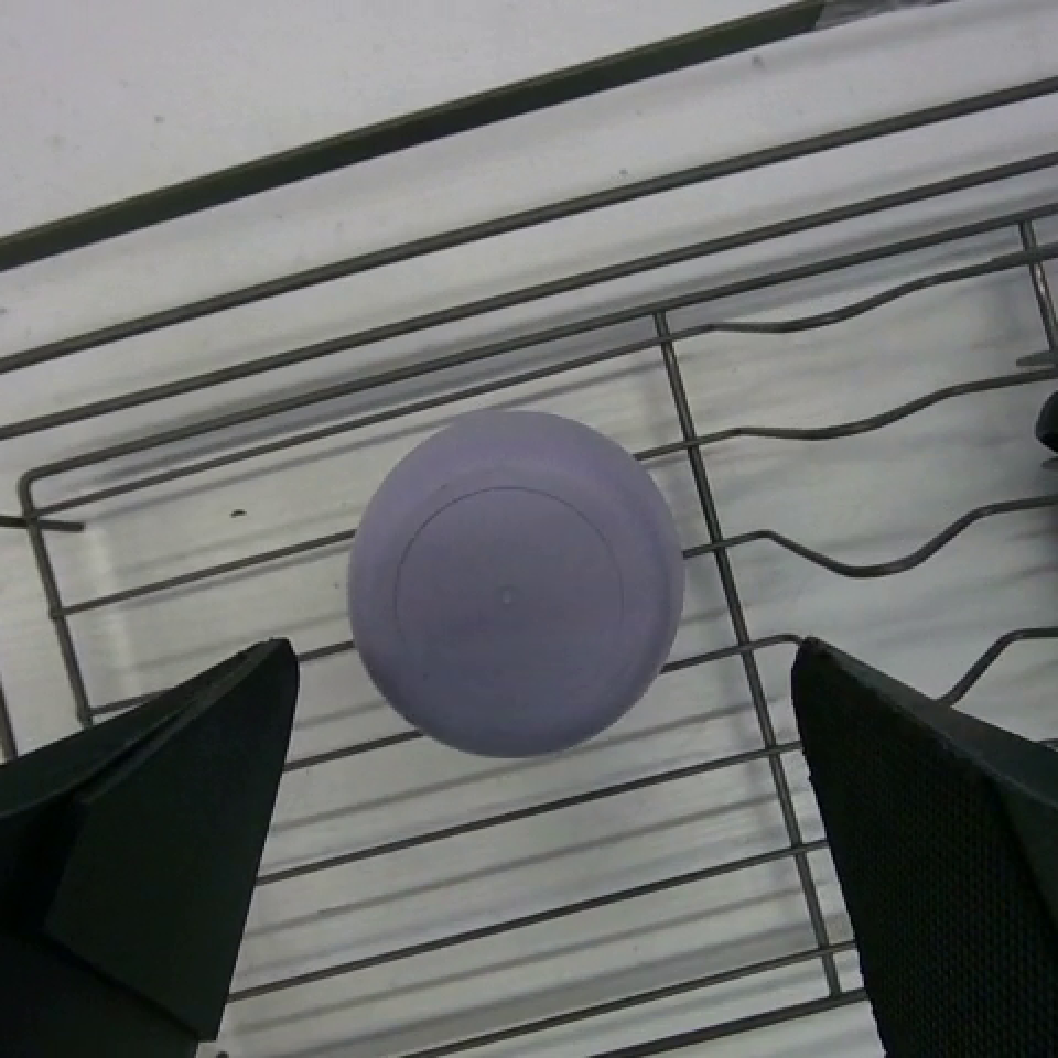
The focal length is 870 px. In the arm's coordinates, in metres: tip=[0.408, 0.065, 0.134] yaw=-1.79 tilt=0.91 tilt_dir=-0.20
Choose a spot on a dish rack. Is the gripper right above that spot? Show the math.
Dish rack: pixel (624, 893)
Spot straight below the gripper: (538, 647)
Gap right in the image ≈ 0.022 m
Gap up in the image ≈ -0.086 m
Image right, in the arm's axes = (cos(yaw), sin(yaw)) = (cos(-1.79), sin(-1.79)) = (-0.217, -0.976)
Image up, in the arm's axes = (-sin(yaw), cos(yaw)) = (0.976, -0.217)
Move = gap right × image right + gap up × image up = 0.022 × (-0.217, -0.976) + (-0.086) × (0.976, -0.217) = (-0.089, -0.003) m
Goal = tip + move = (0.408, 0.065) + (-0.089, -0.003) = (0.319, 0.062) m
Distance to move = √((-0.089)² + (-0.003)²) = 0.089 m
Lined up (within 0.02 m)? 0.089 ≥ 0.02, so no
